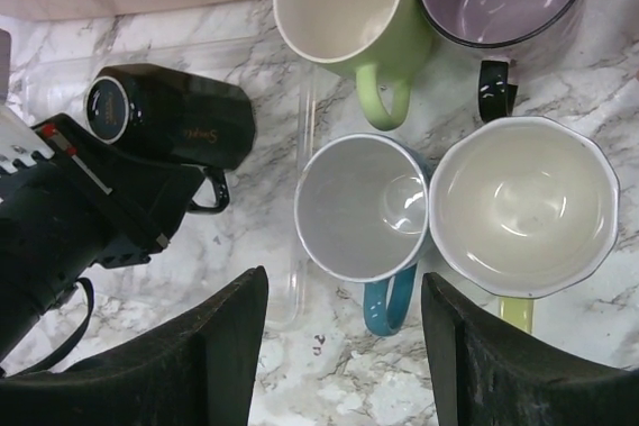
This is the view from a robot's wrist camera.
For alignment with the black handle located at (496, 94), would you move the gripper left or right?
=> right
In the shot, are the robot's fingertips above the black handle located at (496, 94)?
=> no
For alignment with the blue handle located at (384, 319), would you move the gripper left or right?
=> right
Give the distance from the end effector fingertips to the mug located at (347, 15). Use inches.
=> 7.8
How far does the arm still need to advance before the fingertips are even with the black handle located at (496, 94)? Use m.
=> 0.123
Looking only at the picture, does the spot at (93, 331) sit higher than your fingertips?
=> no
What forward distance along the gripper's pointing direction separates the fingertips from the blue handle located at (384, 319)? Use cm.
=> 4.4
